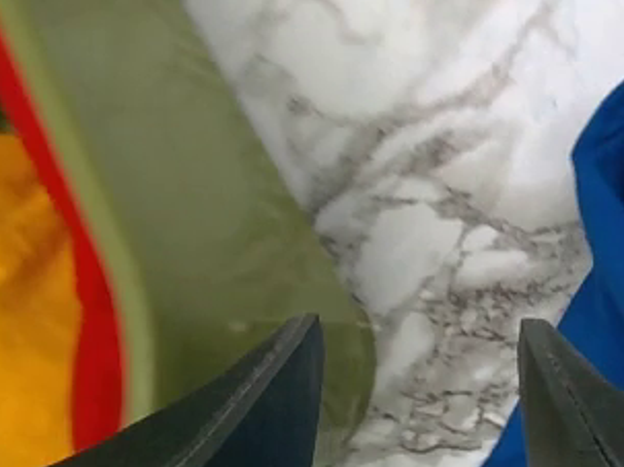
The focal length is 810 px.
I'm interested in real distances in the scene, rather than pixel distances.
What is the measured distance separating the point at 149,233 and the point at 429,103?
0.552 ft

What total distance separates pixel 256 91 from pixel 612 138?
19.7 centimetres

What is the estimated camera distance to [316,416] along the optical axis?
5.57 inches

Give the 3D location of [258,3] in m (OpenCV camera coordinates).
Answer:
(-0.026, -0.120, 0.428)

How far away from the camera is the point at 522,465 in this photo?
1.039 ft

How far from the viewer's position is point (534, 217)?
335 mm

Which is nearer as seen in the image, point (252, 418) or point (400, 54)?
point (252, 418)

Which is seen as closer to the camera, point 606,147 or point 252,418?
point 252,418

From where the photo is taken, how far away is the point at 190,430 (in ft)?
0.312

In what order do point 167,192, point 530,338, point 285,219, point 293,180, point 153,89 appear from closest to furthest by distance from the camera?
point 530,338 → point 167,192 → point 153,89 → point 285,219 → point 293,180

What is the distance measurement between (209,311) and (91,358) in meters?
0.112

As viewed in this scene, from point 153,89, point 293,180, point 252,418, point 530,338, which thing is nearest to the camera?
point 252,418

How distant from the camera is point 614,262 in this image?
27.1 cm

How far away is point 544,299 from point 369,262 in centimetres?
8.7

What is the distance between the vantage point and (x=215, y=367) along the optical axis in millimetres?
249

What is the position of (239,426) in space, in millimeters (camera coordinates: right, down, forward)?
(-8, 22, 96)

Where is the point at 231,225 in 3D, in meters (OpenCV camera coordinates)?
(-0.028, -0.003, 0.305)

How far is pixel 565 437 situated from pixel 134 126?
0.222 metres

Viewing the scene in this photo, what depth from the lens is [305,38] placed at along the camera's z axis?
41.0 cm

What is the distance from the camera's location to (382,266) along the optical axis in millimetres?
374

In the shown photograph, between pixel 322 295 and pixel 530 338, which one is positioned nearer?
pixel 530 338

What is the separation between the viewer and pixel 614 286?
0.890 feet

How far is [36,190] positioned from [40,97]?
6.63 inches
